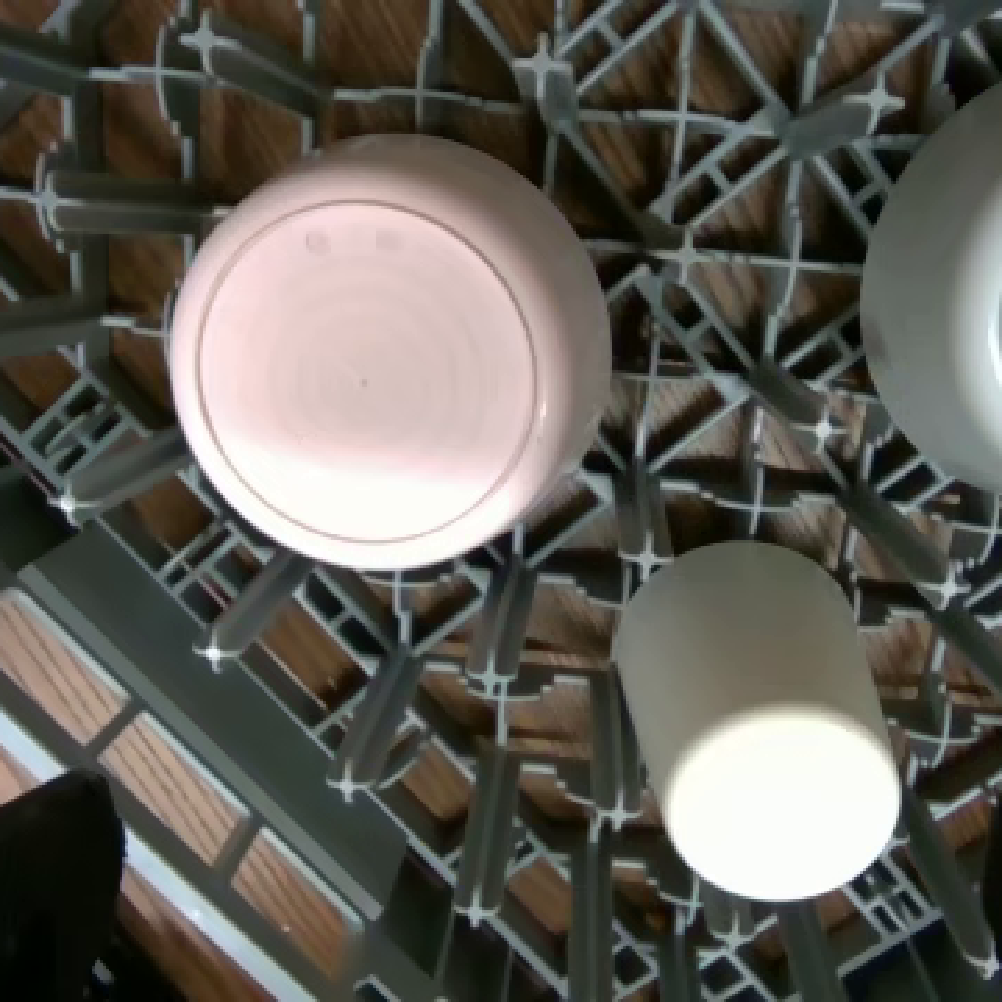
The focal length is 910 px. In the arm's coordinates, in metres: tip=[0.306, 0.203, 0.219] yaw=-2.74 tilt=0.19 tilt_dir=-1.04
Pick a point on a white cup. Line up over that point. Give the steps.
White cup: pixel (750, 686)
Going straight down, the gripper lands at: (566, 489)
Gap right in the image ≈ 0.045 m
Gap up in the image ≈ -0.040 m
Image right, in the arm's axes = (cos(yaw), sin(yaw)) = (cos(-2.74), sin(-2.74)) = (-0.920, -0.391)
Image up, in the arm's axes = (-sin(yaw), cos(yaw)) = (0.391, -0.920)
Move = gap right · image right + gap up · image up = 0.045 · (-0.920, -0.391) + (-0.040) · (0.391, -0.920) = (-0.057, 0.019) m
Target = tip + move = (0.306, 0.203) + (-0.057, 0.019) = (0.249, 0.222) m
Length of the move = √((-0.057)² + 0.019²) = 0.060 m
Lined up before moving (within 0.02 m)? 0.060 ≥ 0.02, so no
